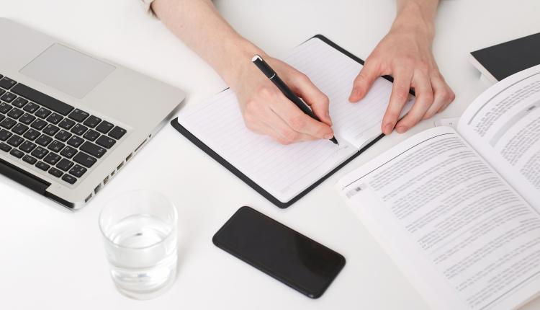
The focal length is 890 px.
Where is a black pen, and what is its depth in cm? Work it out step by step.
Location: (285, 89)
Edge pixels: (253, 56), (338, 144)
Size in the image = √((338 - 253)² + (144 - 56)²) = 122 px
Physical size ≈ 14.4 cm
Depth = focal length × physical size / size in the image = 890 × 14.4 / 122 = 105.0 cm
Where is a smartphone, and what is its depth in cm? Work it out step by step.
Location: (280, 251)
Edge pixels: (224, 226), (335, 277)
Size in the image = √((335 - 224)² + (277 - 226)²) = 122 px
Physical size ≈ 13.5 cm
Depth = focal length × physical size / size in the image = 890 × 13.5 / 122 = 98.5 cm
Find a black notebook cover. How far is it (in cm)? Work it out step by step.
Location: (248, 179)
Edge pixels: (225, 166), (412, 93)
Size in the image = √((412 - 225)² + (166 - 93)²) = 201 px
Physical size ≈ 24.2 cm
Depth = focal length × physical size / size in the image = 890 × 24.2 / 201 = 107.2 cm
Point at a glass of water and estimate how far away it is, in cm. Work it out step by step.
Location: (141, 242)
Edge pixels: (135, 192), (145, 298)
Size in the image = √((145 - 135)² + (298 - 192)²) = 106 px
Physical size ≈ 11.3 cm
Depth = focal length × physical size / size in the image = 890 × 11.3 / 106 = 94.9 cm
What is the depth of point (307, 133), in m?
1.059
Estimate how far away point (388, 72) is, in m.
1.164
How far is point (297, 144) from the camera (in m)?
1.092
